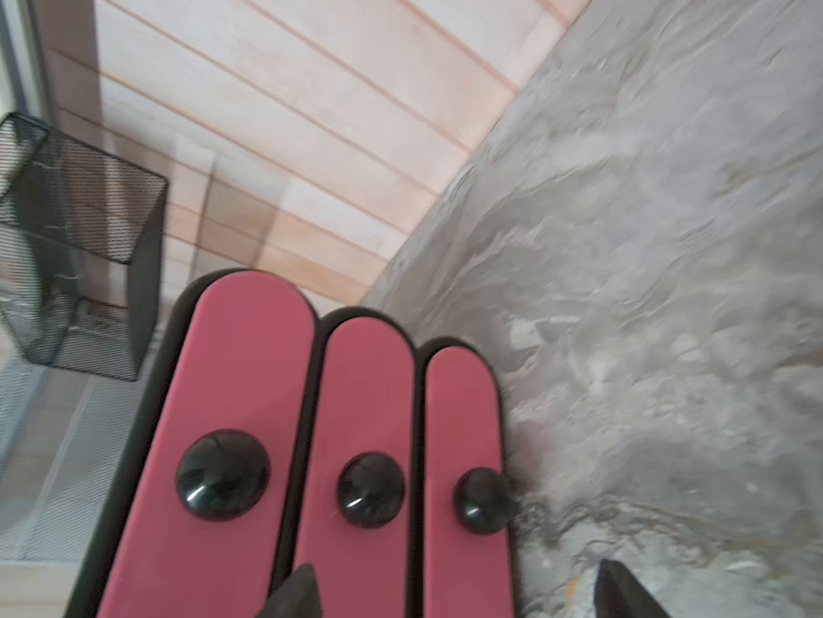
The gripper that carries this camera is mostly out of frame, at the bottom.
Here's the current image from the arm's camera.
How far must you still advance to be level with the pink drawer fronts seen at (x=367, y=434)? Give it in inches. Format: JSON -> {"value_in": 4.0}
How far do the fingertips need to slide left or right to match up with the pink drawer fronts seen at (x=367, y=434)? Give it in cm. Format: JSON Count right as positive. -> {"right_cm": -4.7}
